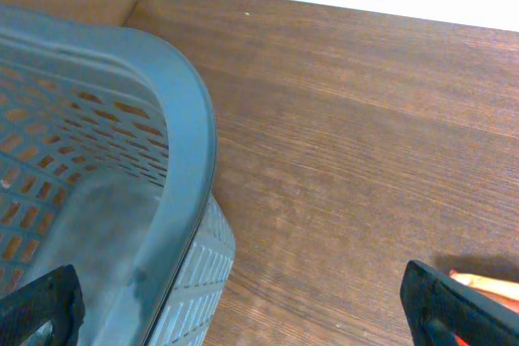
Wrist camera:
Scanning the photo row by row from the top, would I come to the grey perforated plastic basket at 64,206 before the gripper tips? yes
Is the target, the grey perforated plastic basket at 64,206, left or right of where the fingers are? left
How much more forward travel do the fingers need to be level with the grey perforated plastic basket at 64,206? 10.5 in
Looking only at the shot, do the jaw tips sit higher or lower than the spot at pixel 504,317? higher
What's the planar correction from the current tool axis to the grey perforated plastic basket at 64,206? left by 8.7 in and down by 5.9 in
